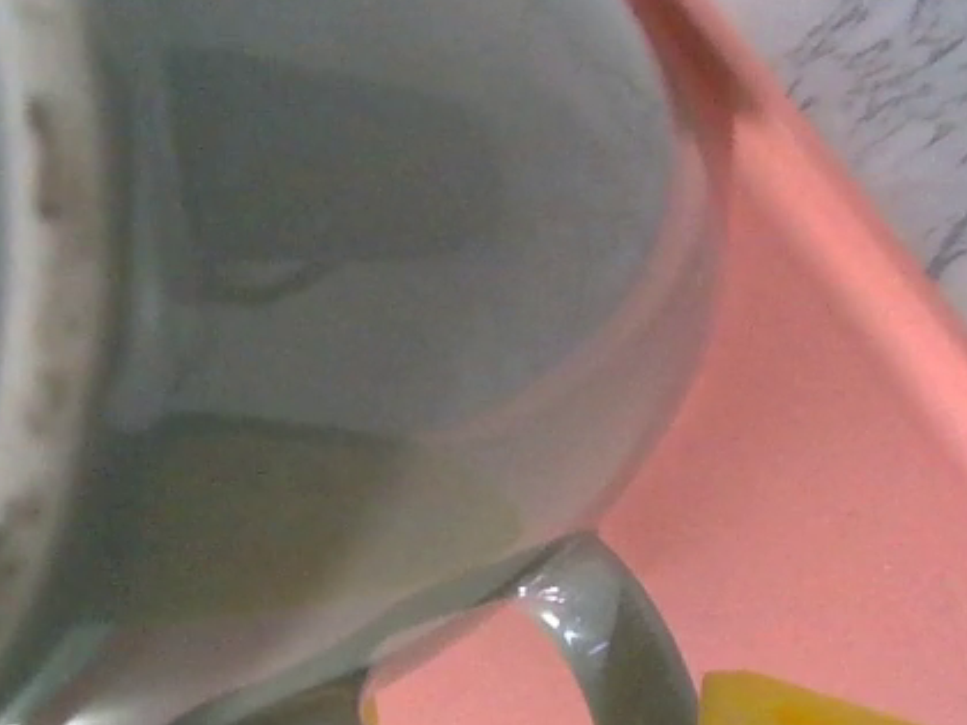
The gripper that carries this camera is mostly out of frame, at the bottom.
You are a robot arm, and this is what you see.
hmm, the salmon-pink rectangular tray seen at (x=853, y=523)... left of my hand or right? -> Right.
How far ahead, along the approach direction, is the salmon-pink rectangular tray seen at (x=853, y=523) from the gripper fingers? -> 31 millimeters.
